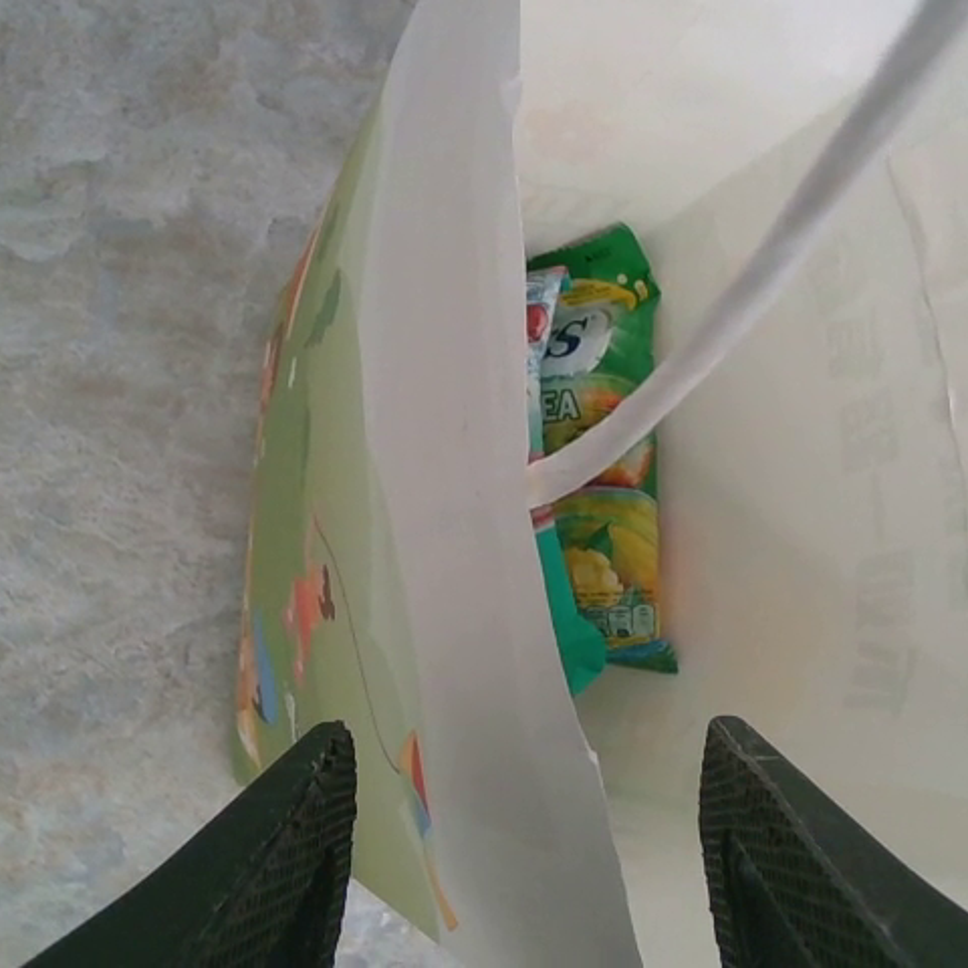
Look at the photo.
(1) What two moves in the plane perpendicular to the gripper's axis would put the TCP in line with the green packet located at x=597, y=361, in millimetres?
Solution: It's 27 millimetres right and 20 millimetres down in the gripper's frame.
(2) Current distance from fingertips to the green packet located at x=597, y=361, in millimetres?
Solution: Roughly 213 millimetres.
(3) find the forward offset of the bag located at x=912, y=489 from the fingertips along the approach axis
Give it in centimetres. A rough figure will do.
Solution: I'd say 12 centimetres.
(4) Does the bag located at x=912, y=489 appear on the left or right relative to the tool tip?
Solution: Right, no doubt.
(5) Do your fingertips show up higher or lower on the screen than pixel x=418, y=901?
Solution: The fingertips are higher in the picture.
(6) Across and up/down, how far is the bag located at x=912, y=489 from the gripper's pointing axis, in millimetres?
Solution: The sideways and vertical offset from the gripper's axis to the bag located at x=912, y=489 is 106 millimetres right and 26 millimetres down.
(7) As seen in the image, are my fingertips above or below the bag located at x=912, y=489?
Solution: The fingertips appear below the bag located at x=912, y=489 in the image.
